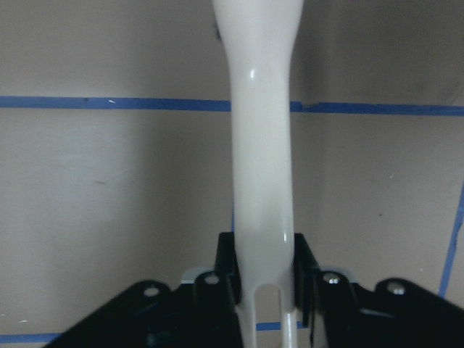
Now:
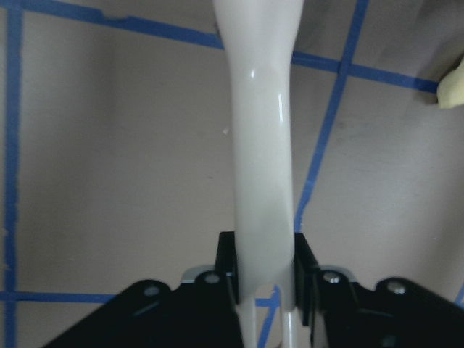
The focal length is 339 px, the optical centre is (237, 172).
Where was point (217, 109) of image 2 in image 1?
[389, 159]
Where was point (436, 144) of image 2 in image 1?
out of view
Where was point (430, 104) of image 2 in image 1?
out of view
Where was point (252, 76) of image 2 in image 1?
moved
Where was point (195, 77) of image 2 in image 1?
[371, 138]
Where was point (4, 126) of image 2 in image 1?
hidden
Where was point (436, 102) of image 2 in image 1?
out of view
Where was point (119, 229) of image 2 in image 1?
hidden
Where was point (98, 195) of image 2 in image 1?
hidden
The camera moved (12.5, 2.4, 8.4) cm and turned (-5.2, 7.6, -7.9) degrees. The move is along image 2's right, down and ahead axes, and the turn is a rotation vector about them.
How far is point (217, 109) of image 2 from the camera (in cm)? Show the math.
Match in image 1: (389, 159)
Lens distortion: small
Corrected for the turn = (389, 159) rotated by (5.2, -7.6, 7.9) degrees = (341, 147)
Shift in x = 341 - 217 = 124 px
Pixels from centre = 341 - 237 = 104 px
Depth = (focal length * move right - pixels from centre * move ahead) / shift = (339 * 12.5 - 104 * 8.4) / 124 = (4237.5 - 873.6) / 124 = 3363.9 / 124 = 27.1 cm
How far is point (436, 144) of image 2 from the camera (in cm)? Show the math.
Match in image 1: out of view, so can't triangulate
Estimated depth: about 32.2 cm
